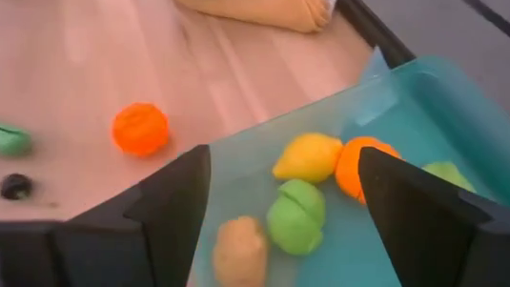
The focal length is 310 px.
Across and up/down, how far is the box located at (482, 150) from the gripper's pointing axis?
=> 7.3 inches right and 2.5 inches down
